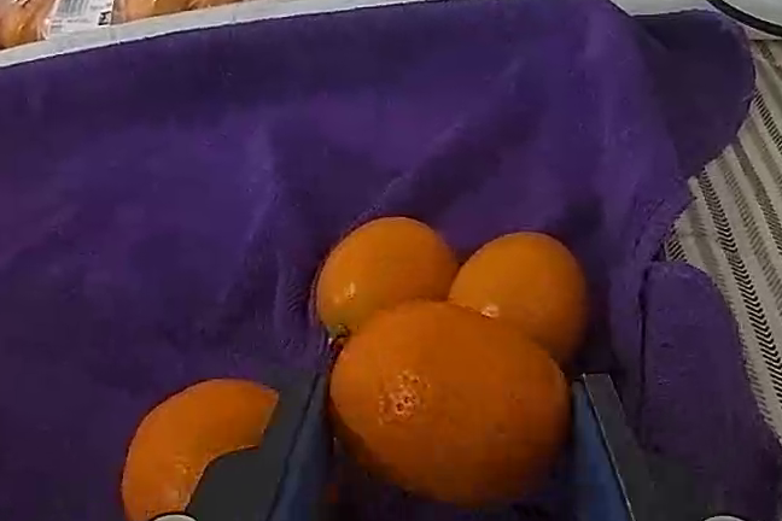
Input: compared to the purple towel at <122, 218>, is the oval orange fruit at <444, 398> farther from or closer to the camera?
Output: Closer.
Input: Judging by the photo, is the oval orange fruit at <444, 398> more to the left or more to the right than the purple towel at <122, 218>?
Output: Right.
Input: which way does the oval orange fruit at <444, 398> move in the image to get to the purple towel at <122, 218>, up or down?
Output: Up.
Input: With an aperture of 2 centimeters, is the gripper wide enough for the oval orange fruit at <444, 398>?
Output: No.
